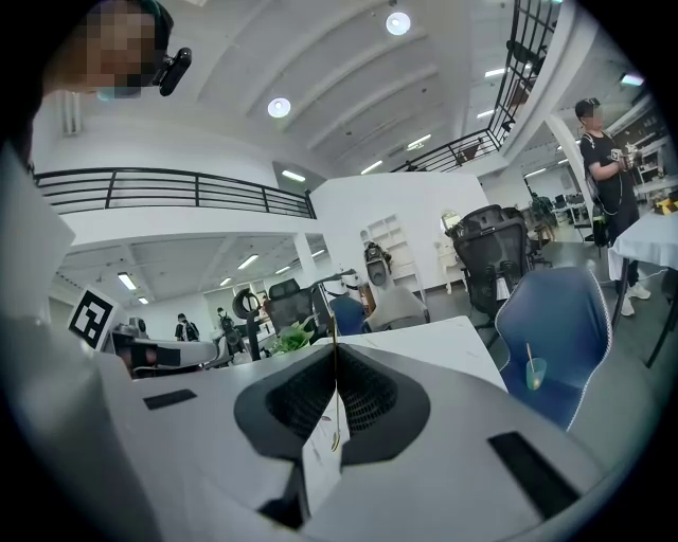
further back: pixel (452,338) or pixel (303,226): pixel (303,226)
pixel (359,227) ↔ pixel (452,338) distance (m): 3.5
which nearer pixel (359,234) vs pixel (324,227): pixel (359,234)
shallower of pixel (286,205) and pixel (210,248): pixel (210,248)
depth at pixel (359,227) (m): 3.7
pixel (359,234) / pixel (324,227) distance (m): 1.1
